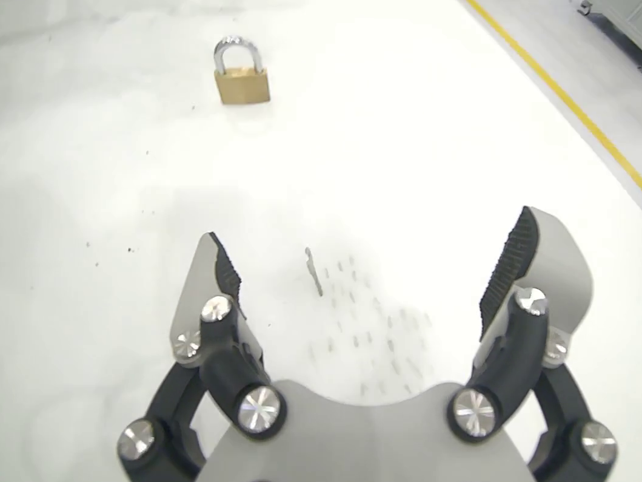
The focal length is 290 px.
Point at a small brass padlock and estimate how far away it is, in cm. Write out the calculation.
Position in the image: (237, 84)
Edge pixels: (236, 36), (244, 103)
Size in the image = √((244 - 236)² + (103 - 36)²) = 67 px
True size ≈ 6.1 cm
Distance from the camera = focal length · true size / size in the image = 290 · 6.1 / 67 = 26.4 cm
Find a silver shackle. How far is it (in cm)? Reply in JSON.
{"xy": [231, 40], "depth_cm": 22.3}
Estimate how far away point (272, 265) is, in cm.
21.3
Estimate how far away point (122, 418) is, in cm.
15.8
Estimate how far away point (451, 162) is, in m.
0.295
